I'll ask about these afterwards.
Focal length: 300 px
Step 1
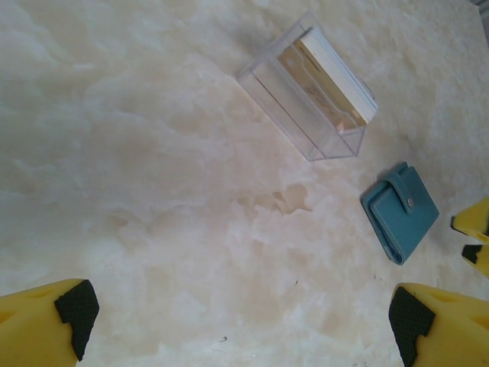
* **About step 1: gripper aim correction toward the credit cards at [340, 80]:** 0.075 m right; 0.044 m up
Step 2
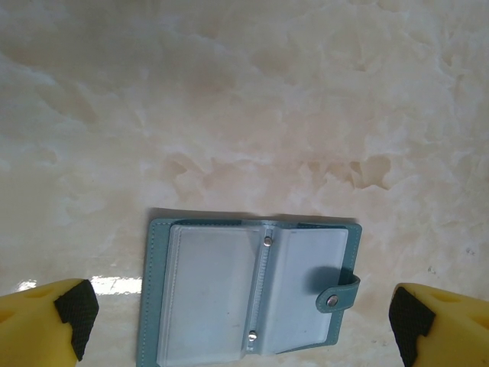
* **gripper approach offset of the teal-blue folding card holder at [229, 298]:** 0.076 m
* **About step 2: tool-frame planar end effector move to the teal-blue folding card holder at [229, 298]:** 0.008 m left; 0.081 m down
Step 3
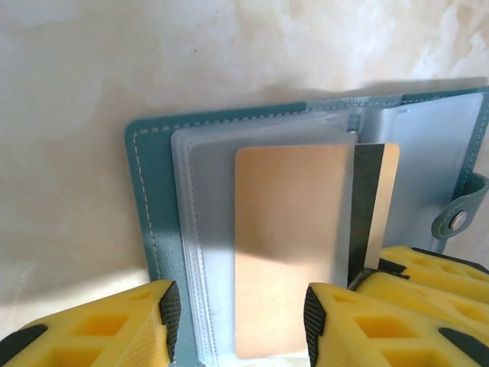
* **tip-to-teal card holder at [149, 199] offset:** 0.028 m left; 0.029 m up; 0.010 m forward
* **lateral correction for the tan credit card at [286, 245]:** 0.015 m right
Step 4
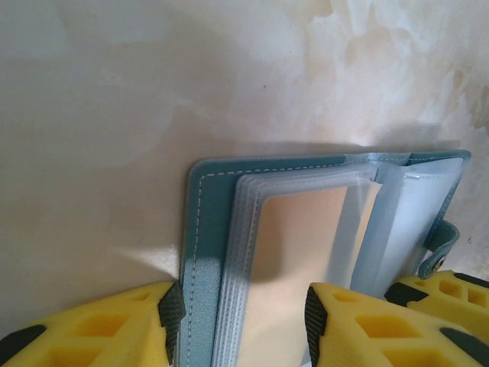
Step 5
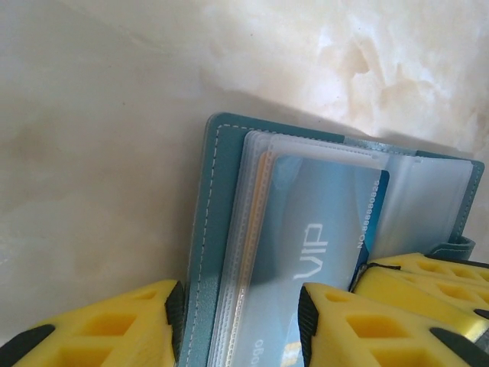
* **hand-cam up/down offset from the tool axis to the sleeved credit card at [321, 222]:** 0.017 m up
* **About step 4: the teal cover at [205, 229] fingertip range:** 0.026 m
